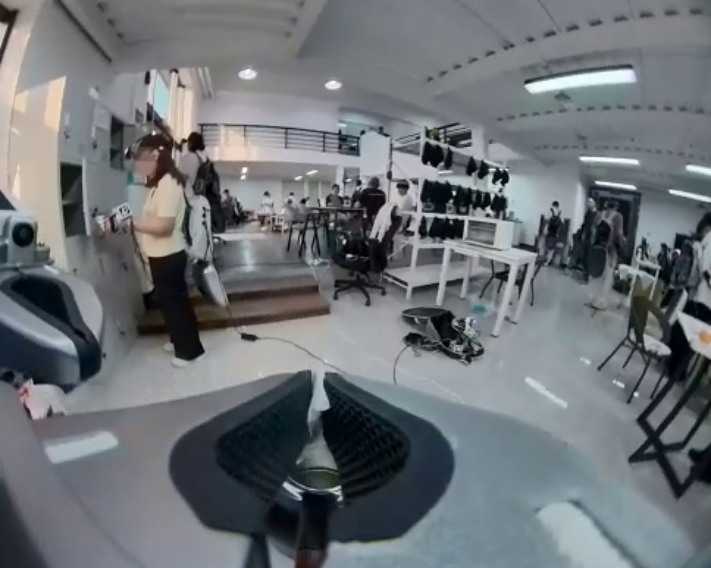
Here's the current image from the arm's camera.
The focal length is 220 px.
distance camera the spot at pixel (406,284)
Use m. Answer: 2.740 m
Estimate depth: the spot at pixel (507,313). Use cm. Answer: 237.5 cm
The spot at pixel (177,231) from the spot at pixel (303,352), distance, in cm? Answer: 119.7 cm
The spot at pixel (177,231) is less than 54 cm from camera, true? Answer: No
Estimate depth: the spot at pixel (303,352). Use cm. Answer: 159.6 cm
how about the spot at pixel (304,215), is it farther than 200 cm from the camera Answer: Yes
